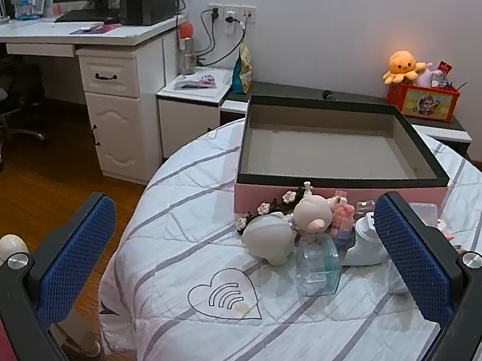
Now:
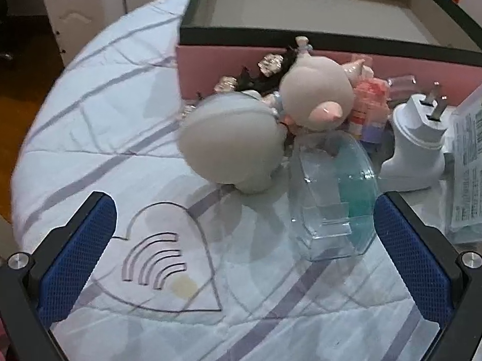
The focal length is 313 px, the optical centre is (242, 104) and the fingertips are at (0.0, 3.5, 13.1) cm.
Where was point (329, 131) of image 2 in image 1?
[319, 233]
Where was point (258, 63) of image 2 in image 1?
[282, 196]
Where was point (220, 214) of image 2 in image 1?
[260, 274]
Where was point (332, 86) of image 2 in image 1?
[321, 211]
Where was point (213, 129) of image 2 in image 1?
[260, 233]
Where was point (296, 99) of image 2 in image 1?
[302, 218]
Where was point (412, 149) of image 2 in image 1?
[365, 242]
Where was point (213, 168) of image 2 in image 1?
[258, 252]
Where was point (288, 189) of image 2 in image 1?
[296, 263]
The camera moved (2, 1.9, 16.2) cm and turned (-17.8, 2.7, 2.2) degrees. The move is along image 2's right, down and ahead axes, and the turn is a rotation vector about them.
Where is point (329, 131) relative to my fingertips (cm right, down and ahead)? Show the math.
Same point in image 1: (319, 233)
Lens distortion: too large to triangulate
Depth by eye ≈ 15.3 cm
Right of the camera ≈ 4.4 cm
Down from the camera ≈ 1.4 cm
From the fingertips = (right, down, depth) − fingertips = (4.4, 1.4, 15.3) − (0.0, 3.5, 13.1) = (4.4, -2.1, 2.2) cm
Would the fingertips close on that exact spot? no
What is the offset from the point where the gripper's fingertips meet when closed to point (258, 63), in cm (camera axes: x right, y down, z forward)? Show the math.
Same point in image 1: (282, 196)
Lens distortion: too large to triangulate
Depth by eye ≈ 19.7 cm
Right of the camera = (x − centre x) × depth / focal length = (258 − 242) × 19.7 / 313 = 1.0 cm
Down from the camera = (y − centre y) × depth / focal length = (63 − 104) × 19.7 / 313 = -2.6 cm
From the fingertips = (right, down, depth) − fingertips = (1.0, -2.6, 19.7) − (0.0, 3.5, 13.1) = (1.0, -6.1, 6.6) cm
Would the fingertips close on that exact spot? no
